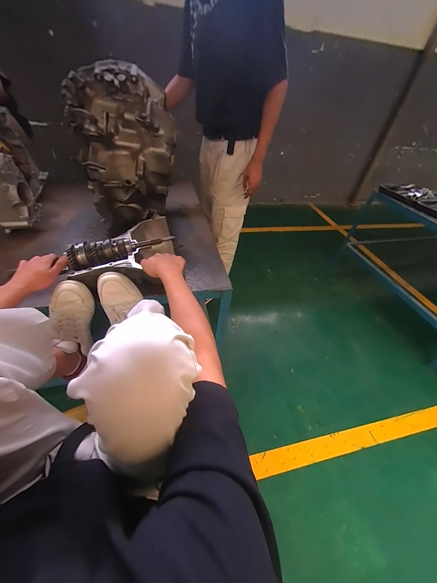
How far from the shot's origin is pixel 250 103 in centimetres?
89.5

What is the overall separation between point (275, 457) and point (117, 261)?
3.358 ft

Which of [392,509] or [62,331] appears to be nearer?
[62,331]

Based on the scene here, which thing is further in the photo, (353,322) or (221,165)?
(353,322)

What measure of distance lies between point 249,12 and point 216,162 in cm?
49.9

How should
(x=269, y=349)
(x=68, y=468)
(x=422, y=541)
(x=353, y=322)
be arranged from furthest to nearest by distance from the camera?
(x=353, y=322), (x=269, y=349), (x=422, y=541), (x=68, y=468)

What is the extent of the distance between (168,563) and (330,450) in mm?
1140

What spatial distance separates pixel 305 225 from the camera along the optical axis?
257.3cm

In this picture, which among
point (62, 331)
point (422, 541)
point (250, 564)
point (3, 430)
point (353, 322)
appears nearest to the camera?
point (250, 564)

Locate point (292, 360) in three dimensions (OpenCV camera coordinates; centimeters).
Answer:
(43.9, 41.0, 129.0)

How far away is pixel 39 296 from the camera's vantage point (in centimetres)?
61.1

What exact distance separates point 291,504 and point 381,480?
403mm

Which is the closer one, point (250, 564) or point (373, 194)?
point (250, 564)

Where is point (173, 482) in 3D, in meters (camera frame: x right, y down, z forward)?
(-0.040, 0.168, 0.192)

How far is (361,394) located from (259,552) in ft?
4.330

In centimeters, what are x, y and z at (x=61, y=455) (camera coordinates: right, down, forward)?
(-26.7, 27.8, 37.0)

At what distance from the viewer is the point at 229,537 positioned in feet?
0.495

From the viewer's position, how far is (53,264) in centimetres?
54.5

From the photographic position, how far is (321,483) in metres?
0.896

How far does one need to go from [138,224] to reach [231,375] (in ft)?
3.072

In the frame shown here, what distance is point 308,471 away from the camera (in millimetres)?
924

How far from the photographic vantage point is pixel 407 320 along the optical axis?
1.424 meters

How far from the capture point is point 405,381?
1.239 m
